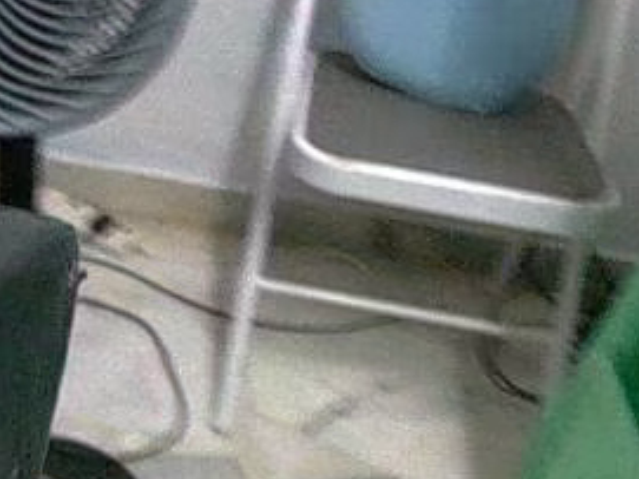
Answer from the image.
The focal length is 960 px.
Query: Depth reading at the spot at (508,1)?
Result: I'd say 1130 mm.
Query: Which is farther away in this picture, the spot at (206,395) or the spot at (571,414)?
Result: Looks like the spot at (206,395).
Query: Work out how far the spot at (107,428) is from the camera's viewpoint.
Result: Around 1118 mm.
